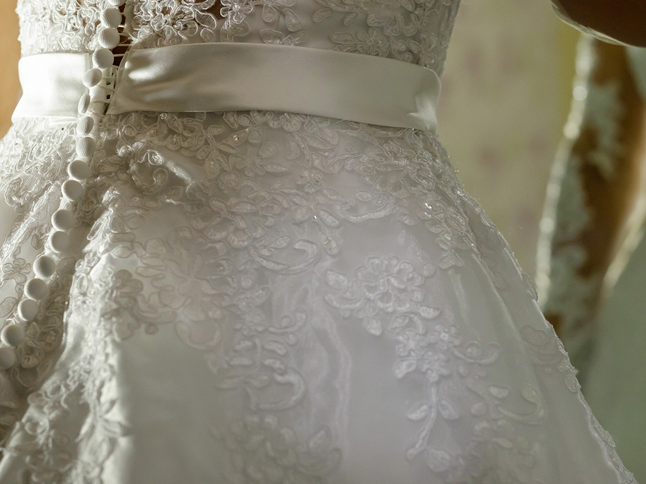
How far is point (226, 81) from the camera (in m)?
1.08
